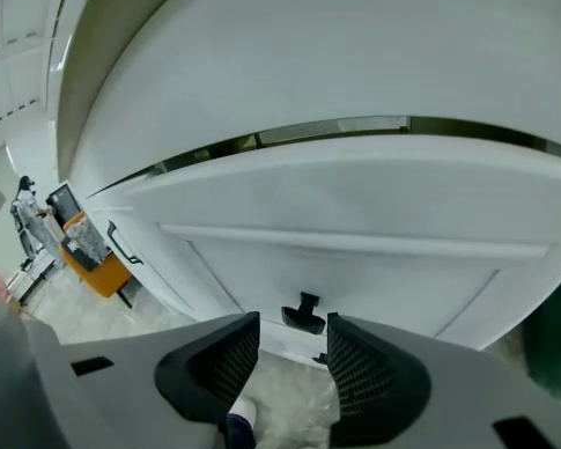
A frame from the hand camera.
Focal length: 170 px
- in the picture how much farther away the point at 138,154 is than the point at 406,88
Answer in cm. Answer in JSON.
- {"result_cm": 7.9}
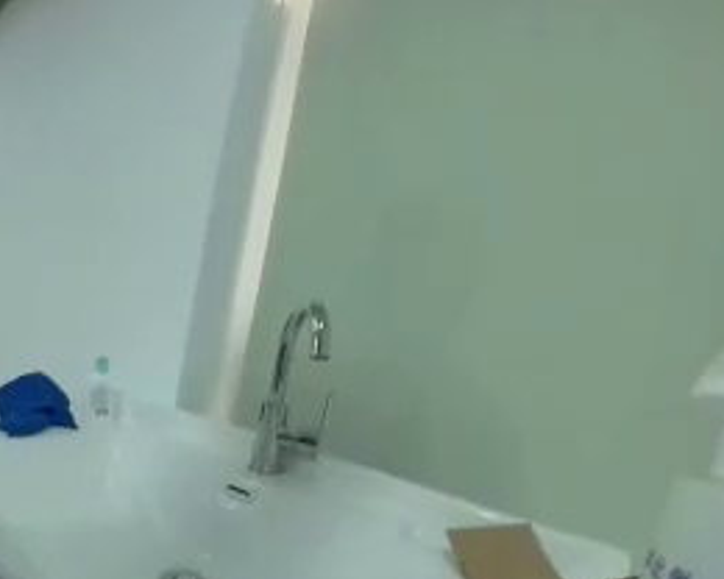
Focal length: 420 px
- in the picture how much farther away the point at 6,190 is than the point at 421,496
Answer in cm. Answer in JSON.
- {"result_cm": 69.8}
